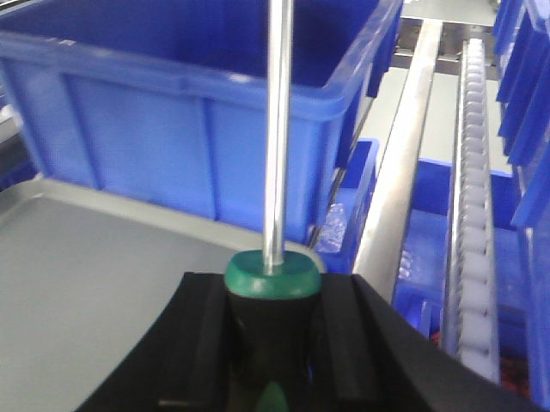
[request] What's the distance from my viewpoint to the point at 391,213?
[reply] The depth is 42.2 centimeters.
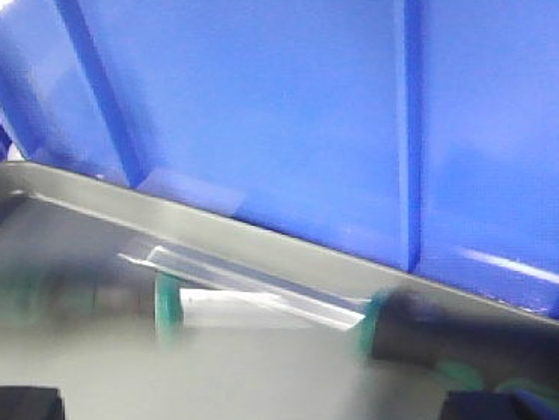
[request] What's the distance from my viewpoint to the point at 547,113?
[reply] The depth is 21.3 centimeters.
